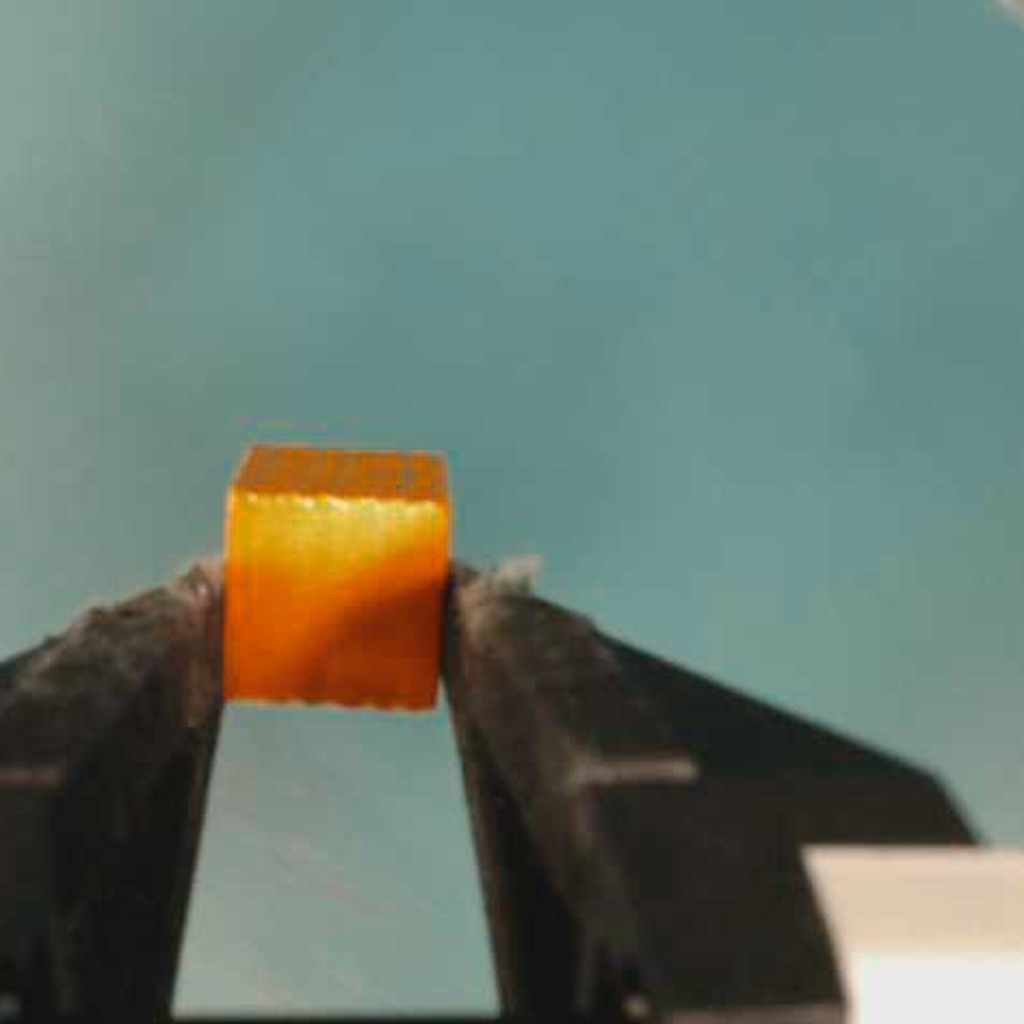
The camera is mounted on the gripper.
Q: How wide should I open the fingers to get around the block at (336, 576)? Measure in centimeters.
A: I'd estimate 2.3 cm.
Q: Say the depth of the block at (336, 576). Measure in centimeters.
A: 14.4 cm or so.
